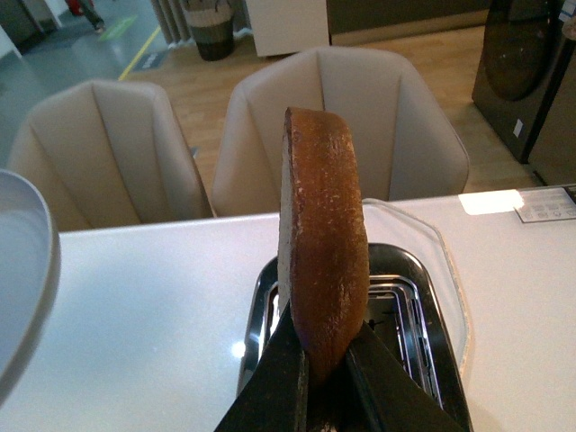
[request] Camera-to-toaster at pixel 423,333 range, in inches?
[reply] Looking through the camera, the toaster at pixel 423,333 is about 10.2 inches away.
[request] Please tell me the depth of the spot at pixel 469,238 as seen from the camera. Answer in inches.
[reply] From where the picture was taken, the spot at pixel 469,238 is about 21.1 inches away.
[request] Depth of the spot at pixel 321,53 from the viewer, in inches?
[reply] The range from the camera to the spot at pixel 321,53 is 27.6 inches.
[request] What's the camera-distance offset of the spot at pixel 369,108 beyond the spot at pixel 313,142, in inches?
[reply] The range offset of the spot at pixel 369,108 beyond the spot at pixel 313,142 is 24.0 inches.
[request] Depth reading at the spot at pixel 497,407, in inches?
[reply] From where the picture was taken, the spot at pixel 497,407 is about 15.0 inches away.
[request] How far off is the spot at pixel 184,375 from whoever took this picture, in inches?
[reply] The distance between the camera and the spot at pixel 184,375 comes out to 18.1 inches.
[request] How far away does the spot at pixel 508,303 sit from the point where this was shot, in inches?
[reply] Relative to the camera, the spot at pixel 508,303 sits at a depth of 18.1 inches.
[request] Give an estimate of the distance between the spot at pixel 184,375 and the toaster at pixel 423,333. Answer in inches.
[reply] Measured in 3D, the distance from the spot at pixel 184,375 to the toaster at pixel 423,333 is 12.9 inches.
